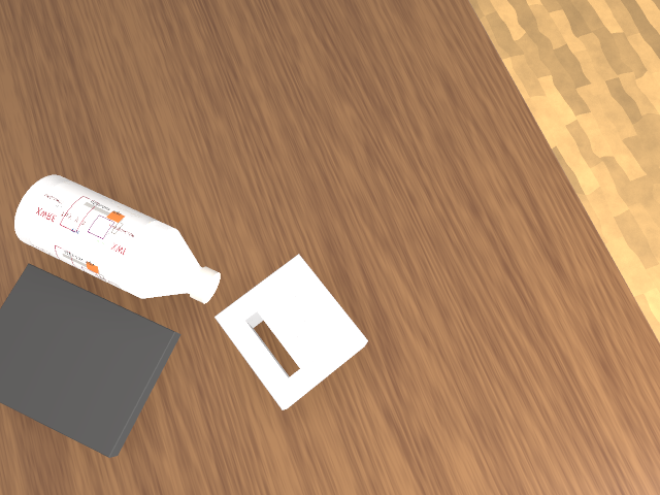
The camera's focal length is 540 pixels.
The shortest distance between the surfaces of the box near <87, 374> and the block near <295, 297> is 0.041 m.
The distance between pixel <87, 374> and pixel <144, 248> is 0.125 m.
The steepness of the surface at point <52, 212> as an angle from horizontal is 5 degrees.
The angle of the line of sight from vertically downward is 16 degrees.
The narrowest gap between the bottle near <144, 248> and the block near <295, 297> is 0.019 m.
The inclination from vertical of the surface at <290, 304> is 90 degrees.
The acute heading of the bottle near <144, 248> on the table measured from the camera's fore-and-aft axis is 66 degrees.
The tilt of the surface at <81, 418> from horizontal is 0 degrees.
